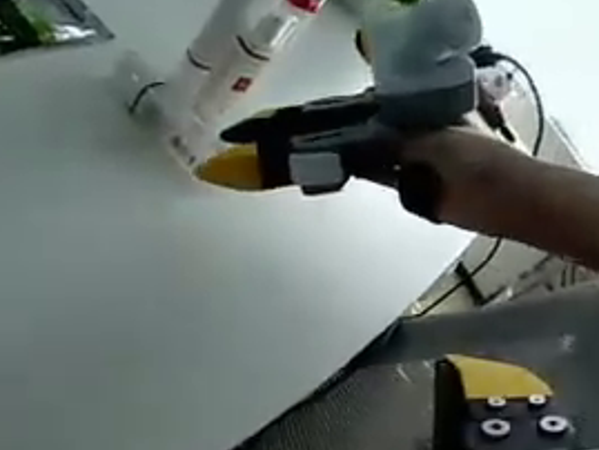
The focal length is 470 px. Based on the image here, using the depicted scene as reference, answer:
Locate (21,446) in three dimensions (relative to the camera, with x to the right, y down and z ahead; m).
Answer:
(-0.116, 0.107, 0.169)

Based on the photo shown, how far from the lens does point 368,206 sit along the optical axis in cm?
50.6

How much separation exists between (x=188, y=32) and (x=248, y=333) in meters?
0.34

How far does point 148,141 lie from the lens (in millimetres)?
334

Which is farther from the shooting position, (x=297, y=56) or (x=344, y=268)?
(x=297, y=56)

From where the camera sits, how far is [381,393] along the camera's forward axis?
34.0 cm

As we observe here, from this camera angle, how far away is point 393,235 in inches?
20.01

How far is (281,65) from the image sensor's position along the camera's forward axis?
1.890ft

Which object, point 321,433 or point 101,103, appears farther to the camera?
point 101,103

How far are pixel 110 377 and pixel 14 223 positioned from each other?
0.328 feet

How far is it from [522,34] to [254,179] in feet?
8.02

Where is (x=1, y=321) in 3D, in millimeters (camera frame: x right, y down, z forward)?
(-140, 53, 192)

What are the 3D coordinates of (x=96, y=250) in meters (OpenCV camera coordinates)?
(-0.116, 0.017, 0.254)

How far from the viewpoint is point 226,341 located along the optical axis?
0.932ft

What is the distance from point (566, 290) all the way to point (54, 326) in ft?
1.22

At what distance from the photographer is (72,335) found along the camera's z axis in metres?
0.22

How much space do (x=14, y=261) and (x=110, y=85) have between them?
0.602 ft

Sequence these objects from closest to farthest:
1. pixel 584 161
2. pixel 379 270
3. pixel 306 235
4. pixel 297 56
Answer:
1. pixel 306 235
2. pixel 379 270
3. pixel 297 56
4. pixel 584 161

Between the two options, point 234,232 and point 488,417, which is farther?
point 234,232

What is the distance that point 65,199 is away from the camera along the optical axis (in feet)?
0.84

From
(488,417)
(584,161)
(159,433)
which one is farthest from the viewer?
(584,161)

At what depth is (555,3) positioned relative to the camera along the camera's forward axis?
2.03m

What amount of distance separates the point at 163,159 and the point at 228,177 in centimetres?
6.8
